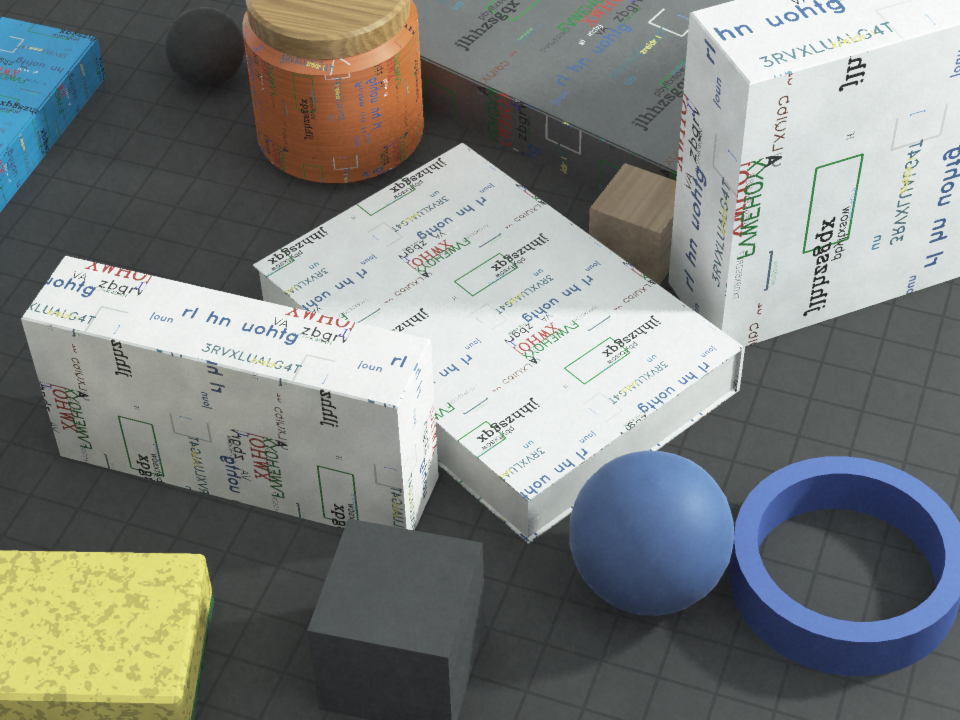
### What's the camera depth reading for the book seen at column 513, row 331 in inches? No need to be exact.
32 in.

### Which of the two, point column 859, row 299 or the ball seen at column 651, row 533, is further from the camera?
Point column 859, row 299.

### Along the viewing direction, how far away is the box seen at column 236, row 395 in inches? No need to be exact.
29 in.

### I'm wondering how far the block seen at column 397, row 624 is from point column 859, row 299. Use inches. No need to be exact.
12 in.

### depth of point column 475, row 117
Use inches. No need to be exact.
38 in.

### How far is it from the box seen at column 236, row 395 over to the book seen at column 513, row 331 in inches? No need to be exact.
6 in.

